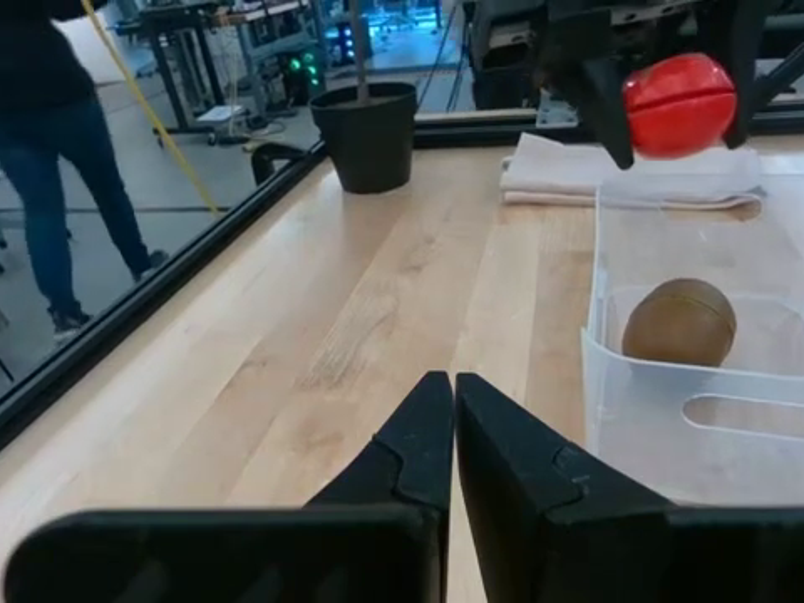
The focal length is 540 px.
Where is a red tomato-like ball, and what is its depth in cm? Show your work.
Location: (679, 92)
Endpoints: (669, 59), (692, 153)
Span in the image = sqrt((692 - 669)^2 + (153 - 59)^2) = 97 px
Physical span: about 4.7 cm
Distance from the camera = focal length * physical span / span in the image = 540 * 4.7 / 97 = 26.2 cm
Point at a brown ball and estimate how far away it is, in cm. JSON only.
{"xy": [682, 319], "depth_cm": 27.2}
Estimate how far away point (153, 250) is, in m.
2.613
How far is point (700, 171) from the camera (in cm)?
51.2
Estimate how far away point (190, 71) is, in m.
4.338
